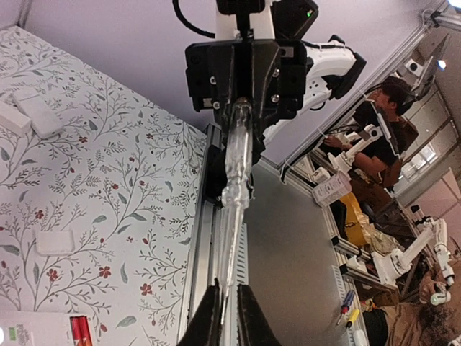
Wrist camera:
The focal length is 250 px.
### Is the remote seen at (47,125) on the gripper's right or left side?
left

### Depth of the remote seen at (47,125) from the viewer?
34.4 centimeters

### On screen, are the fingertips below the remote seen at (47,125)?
yes

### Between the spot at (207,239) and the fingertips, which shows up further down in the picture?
the fingertips

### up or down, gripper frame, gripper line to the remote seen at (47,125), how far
0.8 centimeters up

